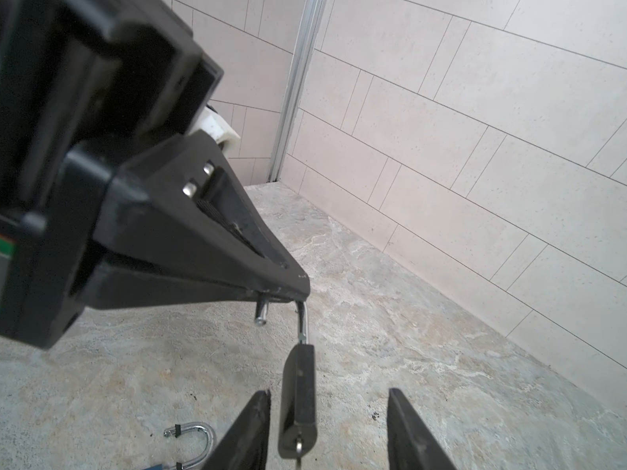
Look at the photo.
Question: The key located at (298, 449) from the padlock located at (298, 394), distance? (in centimetres) Reply in plain English.
Answer: I get 1.7 centimeters.

Question: How far is the padlock located at (298, 394) from me, looking through this camera? (in centimetres) Reply in plain English.
Answer: Roughly 9.1 centimeters.

Question: Which is closer to the camera if you compare point (12, 195) and point (442, 389)? Reply in plain English.
Answer: It looks like point (12, 195) is nearer.

Question: Which of point (429, 153) and the key located at (298, 449) is at the greater distance from the camera? Reply in plain English.
Answer: Point (429, 153) is farther.

Question: How far back from the lens is point (548, 387)? (in centimetres) Reply in plain English.
Answer: Close to 46.7 centimeters.

